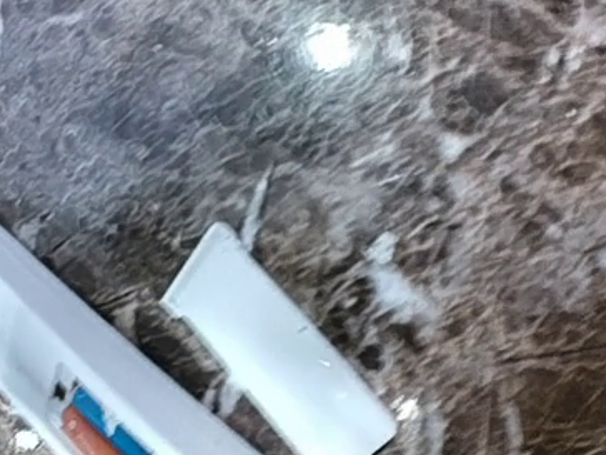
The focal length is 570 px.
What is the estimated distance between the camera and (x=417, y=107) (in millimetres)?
109

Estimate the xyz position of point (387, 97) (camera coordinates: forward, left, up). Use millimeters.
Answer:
(112, -17, 26)

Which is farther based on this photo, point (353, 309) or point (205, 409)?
point (205, 409)

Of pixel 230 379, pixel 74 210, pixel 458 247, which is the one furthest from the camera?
pixel 74 210

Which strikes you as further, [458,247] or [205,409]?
[205,409]

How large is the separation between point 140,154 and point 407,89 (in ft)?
0.24

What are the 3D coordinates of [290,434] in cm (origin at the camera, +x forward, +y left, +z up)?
(12.5, 0.2, -4.7)

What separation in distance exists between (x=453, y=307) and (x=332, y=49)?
58 millimetres

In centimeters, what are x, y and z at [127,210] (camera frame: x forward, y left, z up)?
(14.8, 4.7, 0.5)

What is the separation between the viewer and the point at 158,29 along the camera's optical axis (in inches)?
5.48

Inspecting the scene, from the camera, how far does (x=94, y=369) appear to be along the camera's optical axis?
0.429ft

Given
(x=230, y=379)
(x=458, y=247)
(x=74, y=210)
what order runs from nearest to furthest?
1. (x=458, y=247)
2. (x=230, y=379)
3. (x=74, y=210)

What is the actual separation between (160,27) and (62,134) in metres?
0.05

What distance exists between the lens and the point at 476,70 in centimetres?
10.3

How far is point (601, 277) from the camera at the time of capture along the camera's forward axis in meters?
0.09

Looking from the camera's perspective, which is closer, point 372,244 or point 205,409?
point 372,244

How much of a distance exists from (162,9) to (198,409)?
0.335 feet

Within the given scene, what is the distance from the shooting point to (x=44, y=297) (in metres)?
0.15

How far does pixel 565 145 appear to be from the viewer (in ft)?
0.32

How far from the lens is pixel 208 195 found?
0.14 m

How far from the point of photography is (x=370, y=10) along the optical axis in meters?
0.11

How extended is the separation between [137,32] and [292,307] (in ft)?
0.27

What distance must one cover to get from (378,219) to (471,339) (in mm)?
30
